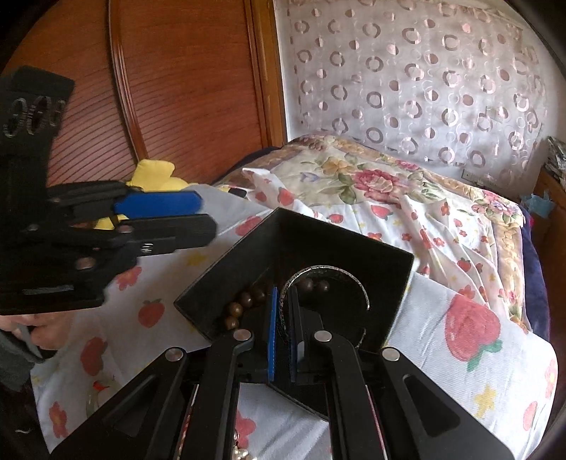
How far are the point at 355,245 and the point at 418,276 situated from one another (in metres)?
0.092

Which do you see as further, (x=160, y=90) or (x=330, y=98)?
(x=330, y=98)

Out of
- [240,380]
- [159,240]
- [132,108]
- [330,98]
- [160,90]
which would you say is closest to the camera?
[240,380]

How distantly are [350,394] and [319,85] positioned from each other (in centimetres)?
211.6

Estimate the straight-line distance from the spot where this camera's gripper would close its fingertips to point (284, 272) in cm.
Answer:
7.5

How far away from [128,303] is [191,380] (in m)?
0.202

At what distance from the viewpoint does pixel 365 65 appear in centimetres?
123.9

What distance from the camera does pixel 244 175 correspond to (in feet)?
2.595

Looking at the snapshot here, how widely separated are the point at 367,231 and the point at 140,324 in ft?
2.045

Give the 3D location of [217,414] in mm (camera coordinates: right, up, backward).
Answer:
(-17, -48, -42)

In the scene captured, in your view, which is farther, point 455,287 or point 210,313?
point 455,287

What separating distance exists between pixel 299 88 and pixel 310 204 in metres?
1.607

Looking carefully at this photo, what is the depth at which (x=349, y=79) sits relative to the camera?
1405mm

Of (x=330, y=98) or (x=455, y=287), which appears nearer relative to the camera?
(x=455, y=287)

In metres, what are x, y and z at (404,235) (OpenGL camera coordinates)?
(0.379, 0.008, -0.602)

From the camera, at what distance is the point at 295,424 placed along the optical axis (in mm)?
112

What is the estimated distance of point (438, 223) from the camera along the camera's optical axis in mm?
615

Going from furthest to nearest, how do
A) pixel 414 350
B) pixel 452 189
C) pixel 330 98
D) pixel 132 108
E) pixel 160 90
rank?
1. pixel 330 98
2. pixel 452 189
3. pixel 160 90
4. pixel 132 108
5. pixel 414 350

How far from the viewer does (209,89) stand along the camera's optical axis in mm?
764

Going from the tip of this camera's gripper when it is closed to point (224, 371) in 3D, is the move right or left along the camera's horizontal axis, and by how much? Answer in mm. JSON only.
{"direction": "left", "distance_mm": 20}

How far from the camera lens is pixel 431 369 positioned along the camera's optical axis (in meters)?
0.121

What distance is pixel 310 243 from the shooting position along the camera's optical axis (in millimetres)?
193

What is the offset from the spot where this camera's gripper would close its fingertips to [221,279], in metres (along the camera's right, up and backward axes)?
(-0.049, 0.005, -0.036)

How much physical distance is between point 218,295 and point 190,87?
915 millimetres

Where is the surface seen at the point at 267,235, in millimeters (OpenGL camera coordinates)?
(-13, 2, -196)

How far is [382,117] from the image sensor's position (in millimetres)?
1459

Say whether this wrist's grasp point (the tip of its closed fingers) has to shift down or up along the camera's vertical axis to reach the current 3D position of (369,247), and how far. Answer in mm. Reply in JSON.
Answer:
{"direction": "up", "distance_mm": 29}
